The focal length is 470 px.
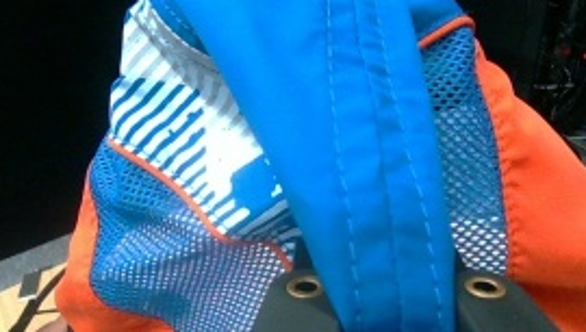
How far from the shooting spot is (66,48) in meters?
1.247

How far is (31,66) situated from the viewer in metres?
1.221

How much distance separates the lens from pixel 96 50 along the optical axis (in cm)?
129.0

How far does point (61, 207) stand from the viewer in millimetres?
1466

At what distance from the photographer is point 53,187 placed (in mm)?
1422

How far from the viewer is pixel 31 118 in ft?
4.223

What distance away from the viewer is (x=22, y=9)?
3.770ft

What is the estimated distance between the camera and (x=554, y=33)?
5.792ft

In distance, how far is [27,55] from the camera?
1.205m
